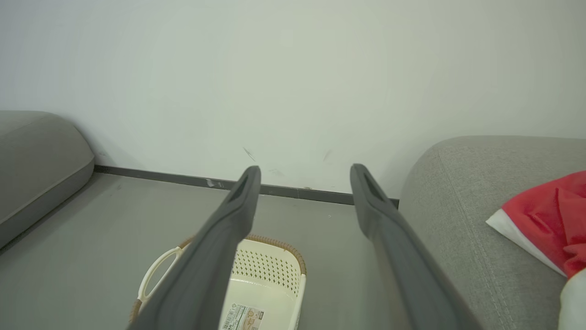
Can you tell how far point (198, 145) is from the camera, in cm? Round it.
78 cm
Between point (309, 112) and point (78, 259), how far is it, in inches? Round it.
32 in
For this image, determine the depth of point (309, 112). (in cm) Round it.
59 cm
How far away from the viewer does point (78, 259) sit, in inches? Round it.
26 in
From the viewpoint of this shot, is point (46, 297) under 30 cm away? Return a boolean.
false
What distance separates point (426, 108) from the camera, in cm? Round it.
50 cm
